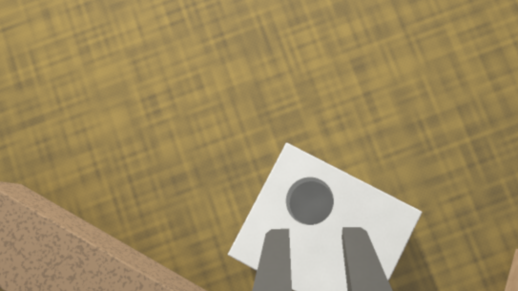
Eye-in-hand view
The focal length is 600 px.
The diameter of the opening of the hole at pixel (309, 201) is 0.027 m.
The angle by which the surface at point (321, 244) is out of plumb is 90 deg.
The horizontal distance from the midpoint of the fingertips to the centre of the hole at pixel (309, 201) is 0.016 m.
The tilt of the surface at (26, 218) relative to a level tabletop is 0 deg.
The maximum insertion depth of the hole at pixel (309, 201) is 0.036 m.
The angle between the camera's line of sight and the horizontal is 80 deg.
